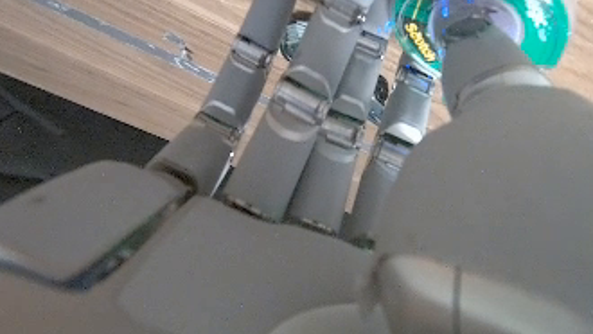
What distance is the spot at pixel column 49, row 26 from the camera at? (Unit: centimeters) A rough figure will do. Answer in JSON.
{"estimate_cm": 31}
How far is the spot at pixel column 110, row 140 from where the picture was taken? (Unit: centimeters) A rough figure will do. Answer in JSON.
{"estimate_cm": 54}
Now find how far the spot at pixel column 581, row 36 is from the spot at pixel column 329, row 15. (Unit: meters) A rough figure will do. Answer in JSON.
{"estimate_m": 0.10}
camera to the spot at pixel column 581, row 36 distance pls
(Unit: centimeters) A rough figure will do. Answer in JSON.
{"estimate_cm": 14}
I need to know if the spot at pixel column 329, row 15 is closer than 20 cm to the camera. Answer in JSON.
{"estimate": true}
